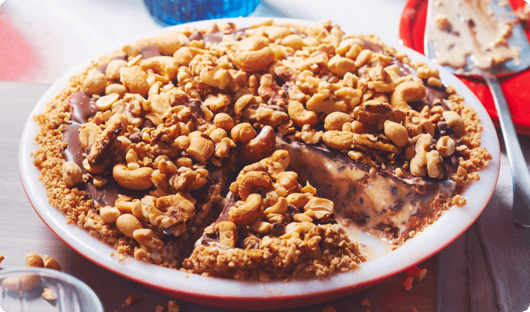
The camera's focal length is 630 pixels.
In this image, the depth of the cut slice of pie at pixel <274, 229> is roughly 0.31 meters.
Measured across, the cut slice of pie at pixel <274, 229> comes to 0.07 meters.
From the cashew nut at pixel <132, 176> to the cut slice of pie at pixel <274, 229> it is 0.08 meters.
